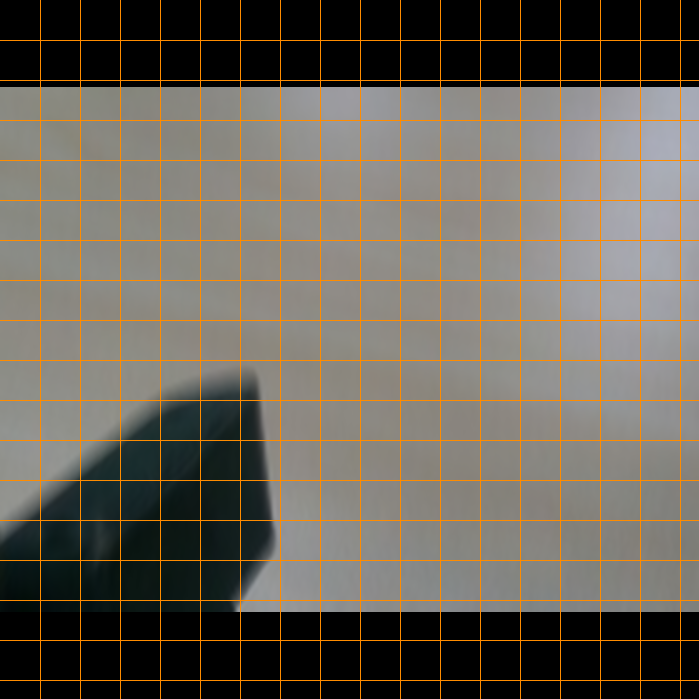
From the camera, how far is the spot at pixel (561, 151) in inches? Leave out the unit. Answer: 9.6
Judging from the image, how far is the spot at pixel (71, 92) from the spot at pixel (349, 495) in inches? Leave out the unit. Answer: 9.5
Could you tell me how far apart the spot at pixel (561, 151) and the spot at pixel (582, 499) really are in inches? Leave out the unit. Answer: 5.5
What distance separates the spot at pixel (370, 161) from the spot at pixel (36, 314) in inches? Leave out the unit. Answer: 4.3
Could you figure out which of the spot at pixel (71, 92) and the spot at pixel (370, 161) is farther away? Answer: spot at pixel (71, 92)
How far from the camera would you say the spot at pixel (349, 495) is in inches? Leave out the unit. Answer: 6.1
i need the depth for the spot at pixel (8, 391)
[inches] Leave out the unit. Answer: 7.7
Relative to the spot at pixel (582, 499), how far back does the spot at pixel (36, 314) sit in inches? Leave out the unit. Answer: 2.9
